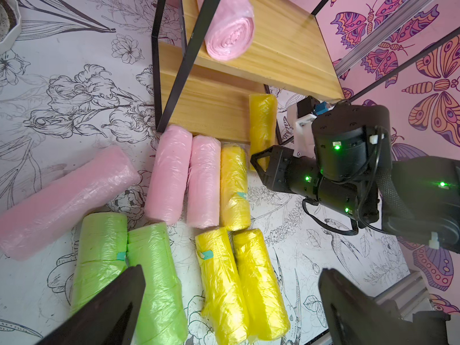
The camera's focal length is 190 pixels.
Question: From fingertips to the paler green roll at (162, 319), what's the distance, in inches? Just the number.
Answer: 7

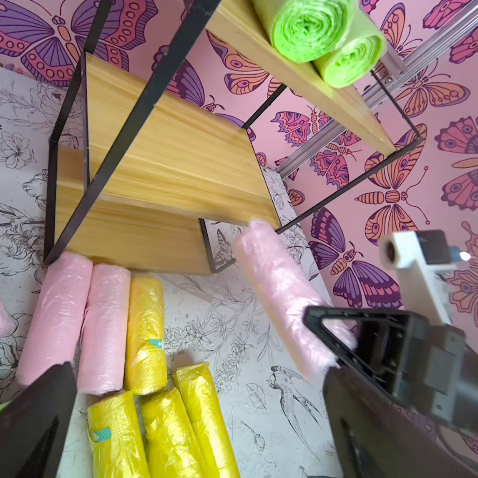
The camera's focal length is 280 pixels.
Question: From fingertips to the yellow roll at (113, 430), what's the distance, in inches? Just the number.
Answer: 10

